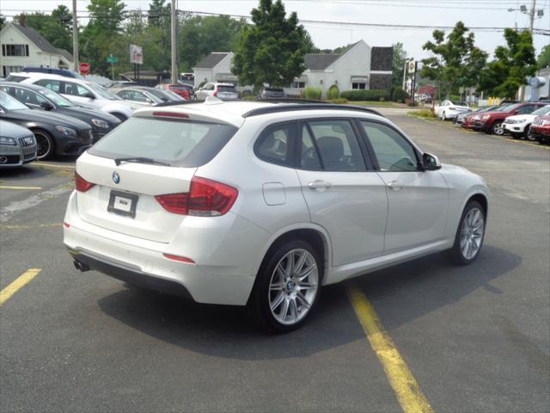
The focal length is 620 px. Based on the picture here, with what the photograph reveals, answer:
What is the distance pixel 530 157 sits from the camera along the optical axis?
20.8m

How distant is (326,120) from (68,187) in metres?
6.97

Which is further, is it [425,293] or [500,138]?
[500,138]

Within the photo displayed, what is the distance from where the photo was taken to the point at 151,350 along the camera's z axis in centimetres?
430

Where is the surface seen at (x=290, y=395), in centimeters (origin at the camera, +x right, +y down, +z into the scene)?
(9, 114, 374)

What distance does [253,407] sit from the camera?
3.59m

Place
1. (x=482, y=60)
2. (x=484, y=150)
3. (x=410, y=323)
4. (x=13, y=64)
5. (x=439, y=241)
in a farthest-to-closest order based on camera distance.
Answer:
(x=13, y=64), (x=482, y=60), (x=484, y=150), (x=439, y=241), (x=410, y=323)

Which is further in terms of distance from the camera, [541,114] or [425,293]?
[541,114]

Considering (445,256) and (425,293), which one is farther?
(445,256)

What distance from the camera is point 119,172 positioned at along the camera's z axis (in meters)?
4.50

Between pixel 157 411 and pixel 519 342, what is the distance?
282 cm

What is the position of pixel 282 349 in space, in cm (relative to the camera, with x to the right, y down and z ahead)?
(5, 102, 441)

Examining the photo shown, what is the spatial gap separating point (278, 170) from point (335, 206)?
0.61 m

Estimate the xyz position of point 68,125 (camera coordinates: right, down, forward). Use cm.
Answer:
(-453, -178, 1360)

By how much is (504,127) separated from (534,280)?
2452cm

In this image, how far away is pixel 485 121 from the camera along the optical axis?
3123cm

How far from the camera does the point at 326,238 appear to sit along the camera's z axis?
15.7 ft

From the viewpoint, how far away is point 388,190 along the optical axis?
5383 mm

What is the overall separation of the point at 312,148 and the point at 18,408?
274 cm

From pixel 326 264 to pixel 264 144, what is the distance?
1.10 m

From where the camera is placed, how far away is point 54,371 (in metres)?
3.95

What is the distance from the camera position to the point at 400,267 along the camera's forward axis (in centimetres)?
678

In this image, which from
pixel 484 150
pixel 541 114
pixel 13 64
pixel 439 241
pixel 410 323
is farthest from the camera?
pixel 13 64
